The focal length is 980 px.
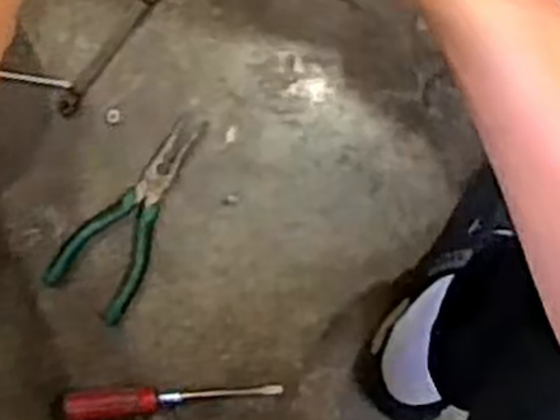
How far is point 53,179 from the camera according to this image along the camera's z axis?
866 mm

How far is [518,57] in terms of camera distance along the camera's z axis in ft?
1.21

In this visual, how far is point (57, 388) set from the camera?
848mm

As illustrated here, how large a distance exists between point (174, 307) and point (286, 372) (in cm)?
11.9

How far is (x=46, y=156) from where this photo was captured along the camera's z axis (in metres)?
0.87

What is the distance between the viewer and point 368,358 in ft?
2.95

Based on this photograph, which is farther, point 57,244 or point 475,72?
point 57,244

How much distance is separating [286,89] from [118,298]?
240 mm

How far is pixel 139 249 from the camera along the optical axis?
0.86 metres

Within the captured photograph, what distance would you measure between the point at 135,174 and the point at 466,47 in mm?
523

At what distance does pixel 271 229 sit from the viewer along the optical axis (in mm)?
873

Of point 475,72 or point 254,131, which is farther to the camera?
point 254,131

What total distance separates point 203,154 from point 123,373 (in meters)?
0.21

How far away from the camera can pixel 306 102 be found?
897mm

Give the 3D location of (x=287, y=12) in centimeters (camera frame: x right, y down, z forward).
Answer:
(0.6, -17.5, 89.1)

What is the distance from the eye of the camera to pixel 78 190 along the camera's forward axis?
0.86 m

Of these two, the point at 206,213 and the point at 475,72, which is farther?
the point at 206,213

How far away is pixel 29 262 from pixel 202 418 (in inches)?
8.27

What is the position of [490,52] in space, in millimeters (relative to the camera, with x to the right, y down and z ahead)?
(76, -57, 372)

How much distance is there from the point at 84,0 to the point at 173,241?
232 millimetres

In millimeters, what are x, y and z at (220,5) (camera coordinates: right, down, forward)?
(-54, -181, 885)
